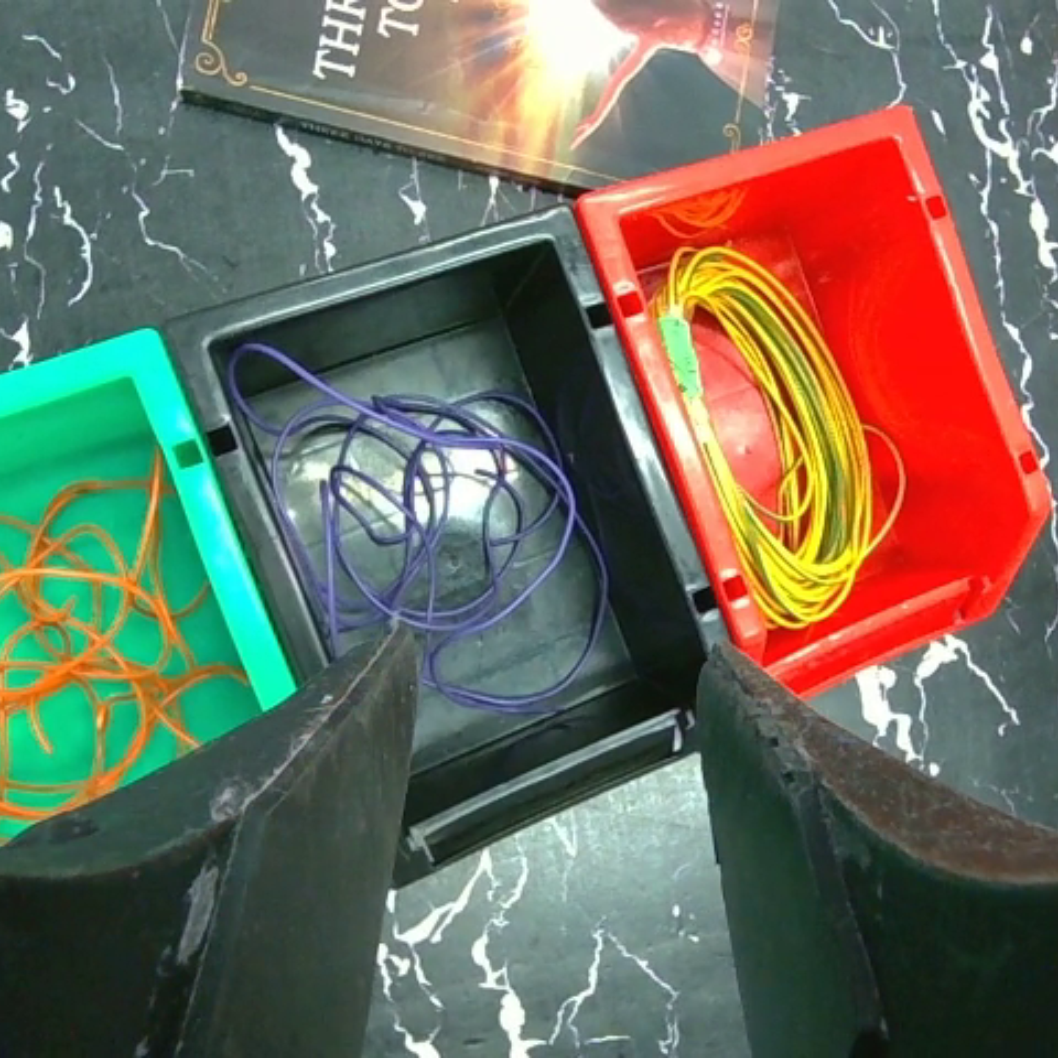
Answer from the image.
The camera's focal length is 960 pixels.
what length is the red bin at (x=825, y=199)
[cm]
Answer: about 17.9 cm
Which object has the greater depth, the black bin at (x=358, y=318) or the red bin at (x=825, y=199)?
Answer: the red bin
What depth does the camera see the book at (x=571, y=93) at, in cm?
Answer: about 35.2 cm
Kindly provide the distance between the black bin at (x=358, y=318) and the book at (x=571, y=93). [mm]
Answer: about 136 mm
